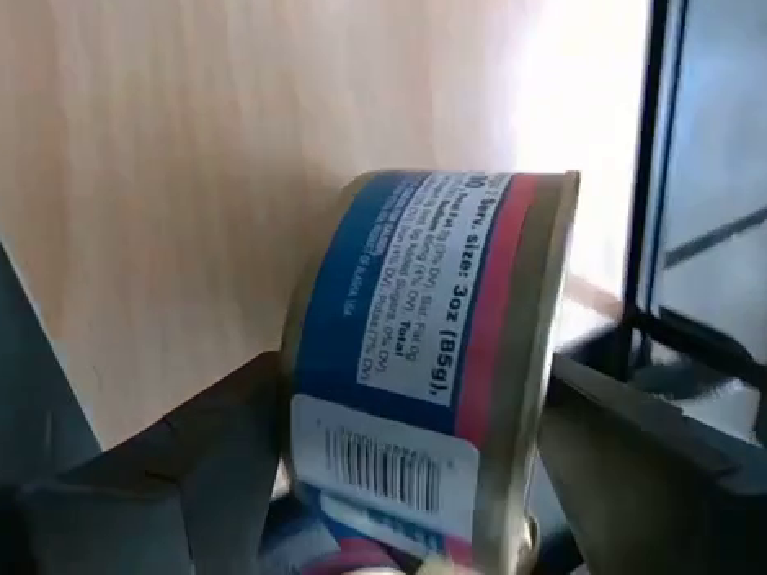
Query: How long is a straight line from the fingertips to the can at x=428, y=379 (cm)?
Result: Looks like 2.8 cm.
